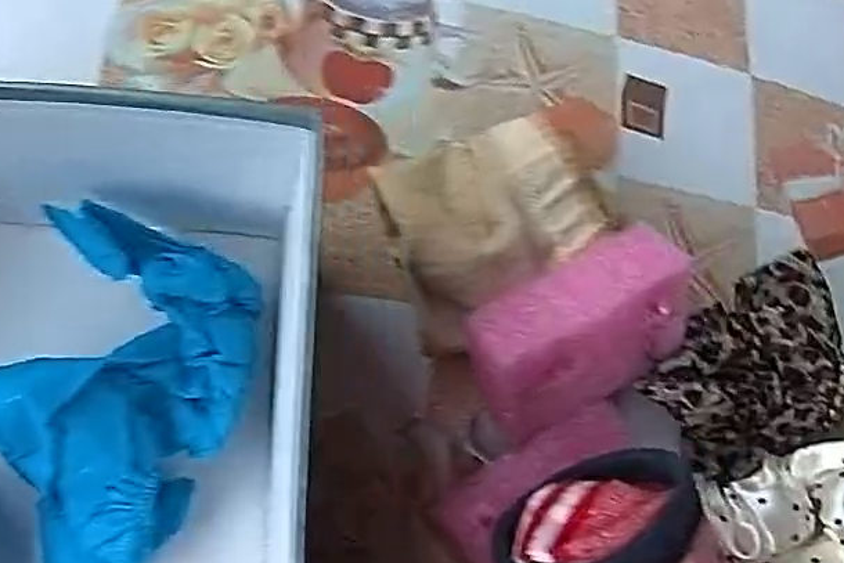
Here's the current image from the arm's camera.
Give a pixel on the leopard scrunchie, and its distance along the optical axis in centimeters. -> x=757, y=367, 30.2 centimetres
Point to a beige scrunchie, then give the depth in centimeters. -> x=500, y=198, 25.5 centimetres
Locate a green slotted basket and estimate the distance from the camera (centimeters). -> This photo doesn't show any green slotted basket.
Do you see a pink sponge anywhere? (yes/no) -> yes
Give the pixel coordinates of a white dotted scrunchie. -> x=803, y=516
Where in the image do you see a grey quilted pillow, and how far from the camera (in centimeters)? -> There isn't a grey quilted pillow in this view.
